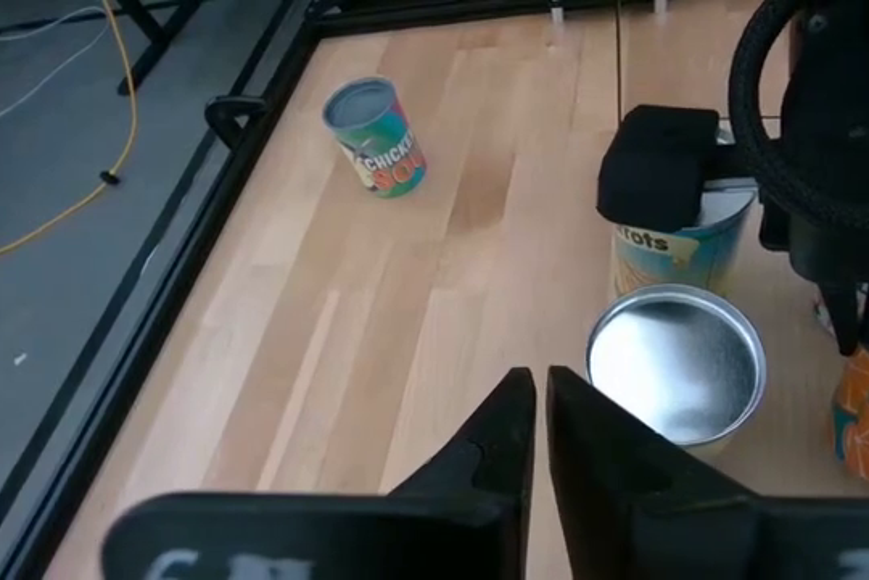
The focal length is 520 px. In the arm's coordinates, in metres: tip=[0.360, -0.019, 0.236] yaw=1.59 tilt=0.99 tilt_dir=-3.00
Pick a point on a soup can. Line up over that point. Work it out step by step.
Soup can: at (362, 113)
Going straight down, the gripper lands at: (586, 568)
Error right in the image ≈ -0.147 m
Error up in the image ≈ 0.341 m
Image right, in the arm's axes = (cos(yaw), sin(yaw)) = (cos(1.59), sin(1.59)) = (-0.019, 1.000)
Image up, in the arm's axes = (-sin(yaw), cos(yaw)) = (-1.000, -0.019)
Move = error right * image right + error up * image up = -0.147 * (-0.019, 1.000) + 0.341 * (-1.000, -0.019) = (-0.338, -0.153) m
Target = tip + move = (0.360, -0.019) + (-0.338, -0.153) = (0.022, -0.172) m
Length of the move = sqrt((-0.338)^2 + (-0.153)^2) = 0.371 m
Lined up before moving (within 0.02 m)? 0.371 >= 0.02, so no
